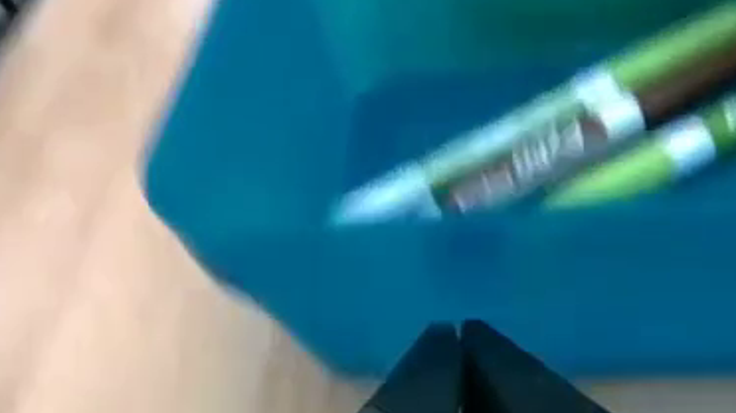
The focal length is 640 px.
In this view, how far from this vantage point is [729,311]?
10.2 cm

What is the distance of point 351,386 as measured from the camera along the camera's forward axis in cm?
14.3

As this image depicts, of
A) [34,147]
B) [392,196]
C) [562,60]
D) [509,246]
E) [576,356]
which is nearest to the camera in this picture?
[509,246]

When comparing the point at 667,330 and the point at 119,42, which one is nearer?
the point at 667,330

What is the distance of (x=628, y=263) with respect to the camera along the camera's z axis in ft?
0.305

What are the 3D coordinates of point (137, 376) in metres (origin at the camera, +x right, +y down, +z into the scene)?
(-0.056, 0.042, 0.158)

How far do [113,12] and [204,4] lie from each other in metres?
0.044

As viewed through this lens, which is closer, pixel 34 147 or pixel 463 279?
pixel 463 279

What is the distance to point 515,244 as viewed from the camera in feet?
0.301

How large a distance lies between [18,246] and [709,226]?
0.192 meters

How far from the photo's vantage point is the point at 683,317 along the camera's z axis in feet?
0.341

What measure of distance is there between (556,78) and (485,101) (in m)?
0.023

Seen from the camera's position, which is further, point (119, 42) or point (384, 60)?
point (119, 42)

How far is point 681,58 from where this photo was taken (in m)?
0.170

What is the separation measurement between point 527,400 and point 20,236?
7.10 inches

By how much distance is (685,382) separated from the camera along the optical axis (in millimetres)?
124

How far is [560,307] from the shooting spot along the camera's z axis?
10.5 centimetres

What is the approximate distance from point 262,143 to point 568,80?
0.328ft

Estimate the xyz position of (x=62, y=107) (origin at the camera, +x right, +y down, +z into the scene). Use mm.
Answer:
(-113, -36, 246)

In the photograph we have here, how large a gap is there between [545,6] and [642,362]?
114mm

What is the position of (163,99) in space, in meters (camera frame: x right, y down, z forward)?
(-0.072, -0.037, 0.234)

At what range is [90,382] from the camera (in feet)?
0.526

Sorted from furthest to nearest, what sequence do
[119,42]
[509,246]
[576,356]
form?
1. [119,42]
2. [576,356]
3. [509,246]
